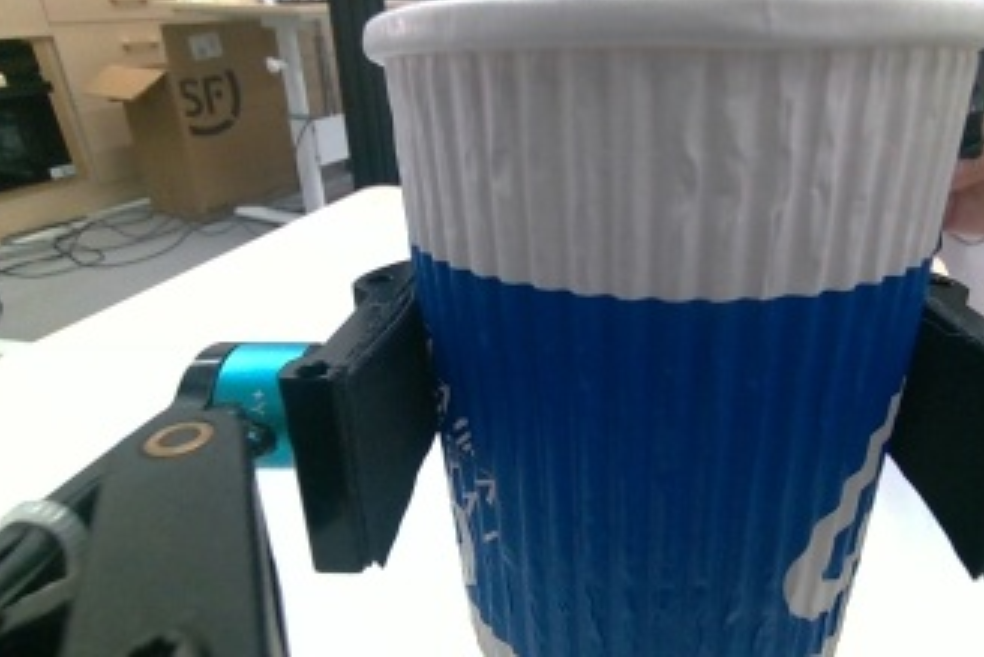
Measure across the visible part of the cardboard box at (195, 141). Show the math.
Actual size: about 60.0 cm
Opposite edges: (174, 26), (208, 212)
Size in pixels = sqrt((208 - 174)^2 + (212 - 26)^2) = 189 px
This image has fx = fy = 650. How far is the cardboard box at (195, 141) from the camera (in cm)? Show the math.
Depth = focal length * actual size / size in pixels = 650 * 60.0 / 189 = 206.3 cm
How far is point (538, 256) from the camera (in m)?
0.07
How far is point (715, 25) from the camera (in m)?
0.05
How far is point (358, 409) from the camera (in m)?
0.07
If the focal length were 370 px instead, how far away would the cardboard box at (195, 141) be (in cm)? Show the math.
Depth = focal length * actual size / size in pixels = 370 * 60.0 / 189 = 117.5 cm
